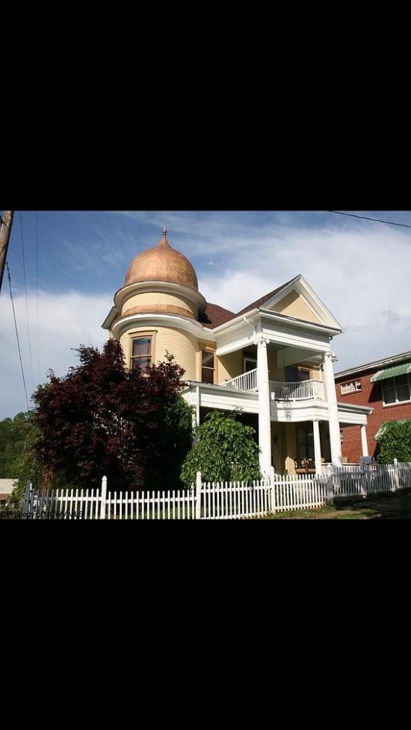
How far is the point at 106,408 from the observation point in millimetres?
9844

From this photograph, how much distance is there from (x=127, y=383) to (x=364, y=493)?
27.1 ft

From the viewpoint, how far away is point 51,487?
35.8 feet

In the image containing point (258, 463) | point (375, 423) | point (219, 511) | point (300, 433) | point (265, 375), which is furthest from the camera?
point (375, 423)

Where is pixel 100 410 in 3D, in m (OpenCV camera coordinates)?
(-2.35, 1.03, 9.82)

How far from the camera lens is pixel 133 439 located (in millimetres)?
10250

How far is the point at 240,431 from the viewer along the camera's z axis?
1152 centimetres

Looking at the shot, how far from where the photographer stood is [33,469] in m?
12.2

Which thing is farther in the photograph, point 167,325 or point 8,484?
point 8,484

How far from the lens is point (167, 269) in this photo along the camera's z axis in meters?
16.0

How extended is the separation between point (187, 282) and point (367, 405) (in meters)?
11.5

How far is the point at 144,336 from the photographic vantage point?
1508 centimetres

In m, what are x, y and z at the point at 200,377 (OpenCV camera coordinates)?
(-0.18, 0.45, 15.91)

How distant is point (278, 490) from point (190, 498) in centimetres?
270

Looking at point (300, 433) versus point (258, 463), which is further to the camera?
point (300, 433)

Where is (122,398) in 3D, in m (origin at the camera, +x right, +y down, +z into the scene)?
(-1.90, 0.78, 10.10)

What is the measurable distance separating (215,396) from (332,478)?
13.8 feet

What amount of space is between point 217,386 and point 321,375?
7.37m

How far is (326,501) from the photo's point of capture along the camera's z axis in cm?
1217

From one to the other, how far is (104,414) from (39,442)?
1586 mm

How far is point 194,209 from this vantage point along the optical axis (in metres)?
3.38

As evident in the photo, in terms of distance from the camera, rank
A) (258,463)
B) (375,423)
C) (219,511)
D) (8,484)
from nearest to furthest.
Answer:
(219,511)
(258,463)
(375,423)
(8,484)

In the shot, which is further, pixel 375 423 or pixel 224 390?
pixel 375 423
